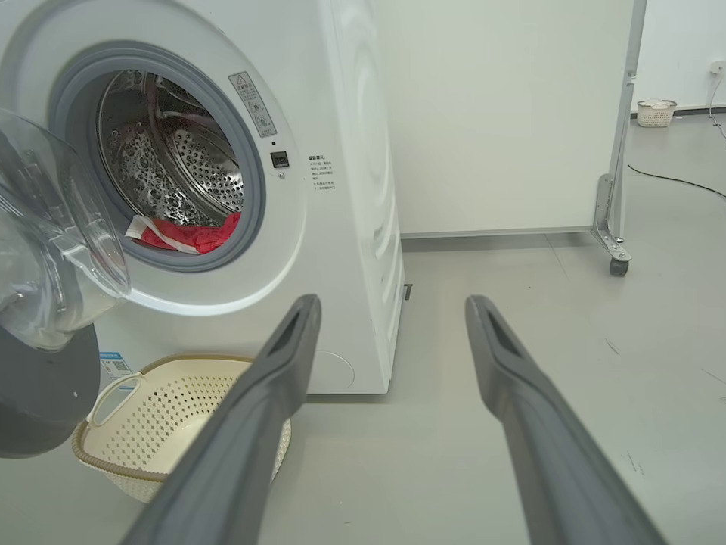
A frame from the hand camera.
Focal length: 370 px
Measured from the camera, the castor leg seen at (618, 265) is 905 mm away.
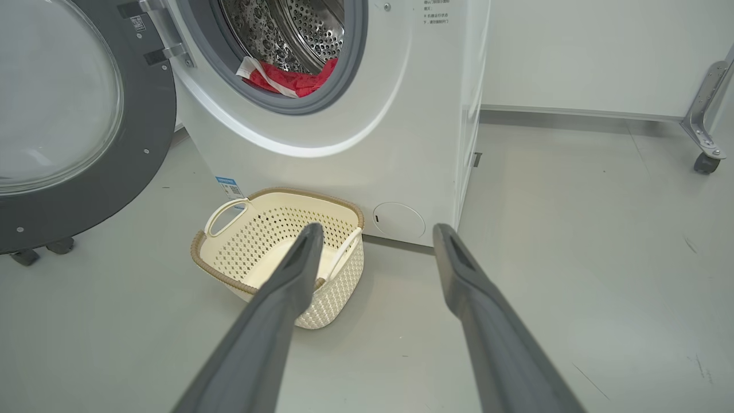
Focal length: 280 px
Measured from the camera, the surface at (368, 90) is 417 mm away.
